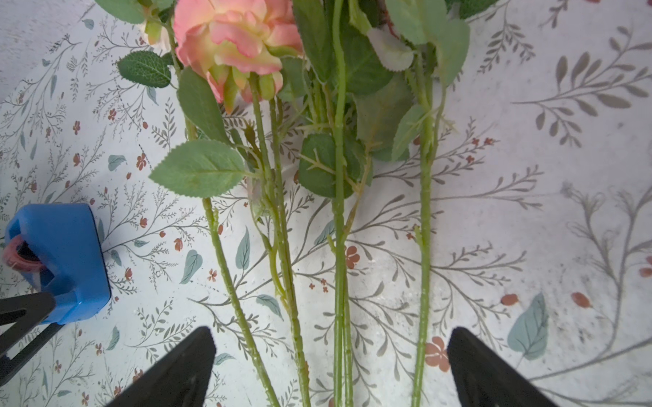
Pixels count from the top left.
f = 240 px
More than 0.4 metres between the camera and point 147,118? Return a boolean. false
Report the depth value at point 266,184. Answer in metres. 0.148 metres
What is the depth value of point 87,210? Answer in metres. 0.287 metres
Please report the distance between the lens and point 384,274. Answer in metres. 0.159 metres
